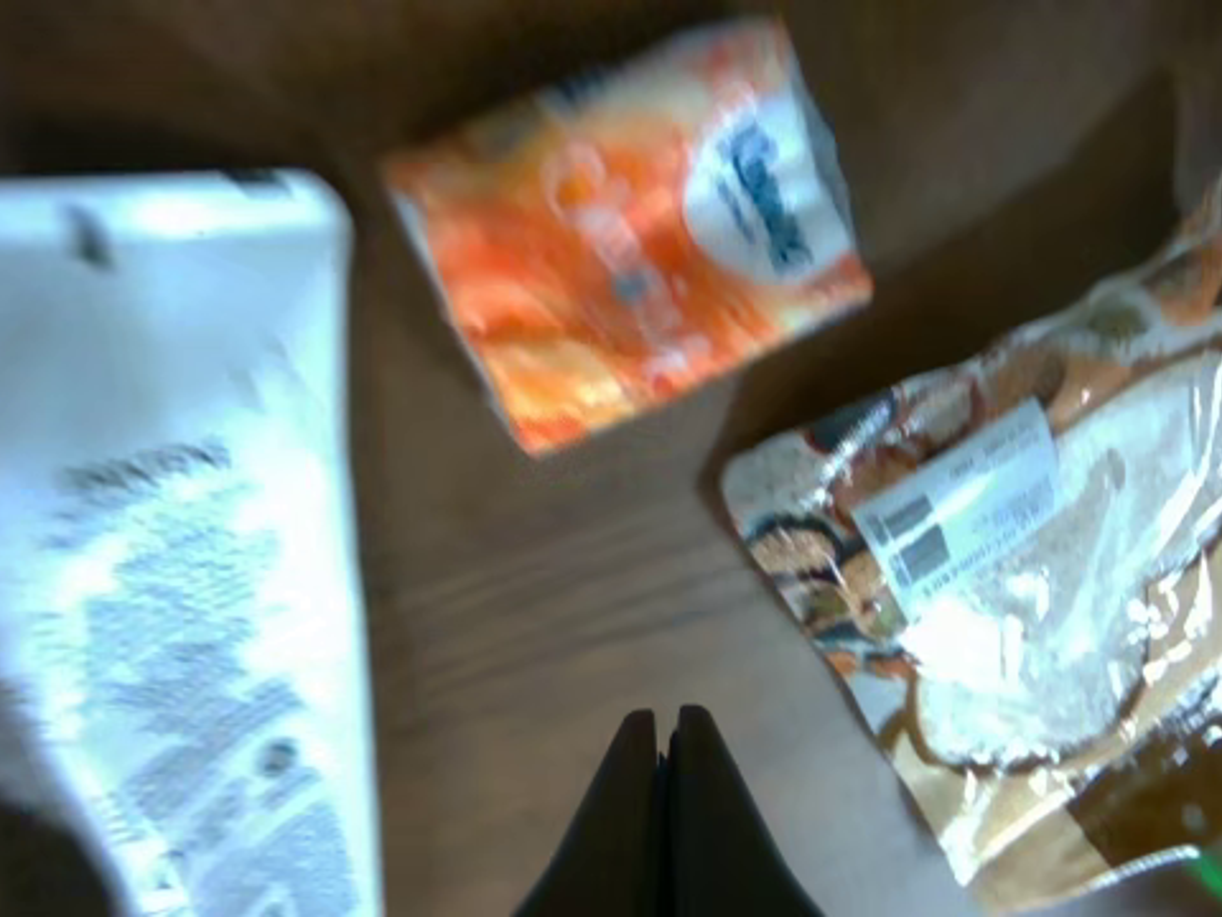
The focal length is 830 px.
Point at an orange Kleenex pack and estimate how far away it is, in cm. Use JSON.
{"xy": [630, 225], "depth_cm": 14.0}
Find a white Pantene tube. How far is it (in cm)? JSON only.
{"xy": [108, 594], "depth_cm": 12.2}
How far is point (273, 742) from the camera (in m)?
0.152
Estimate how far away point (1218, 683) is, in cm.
27.8
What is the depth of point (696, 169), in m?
0.140
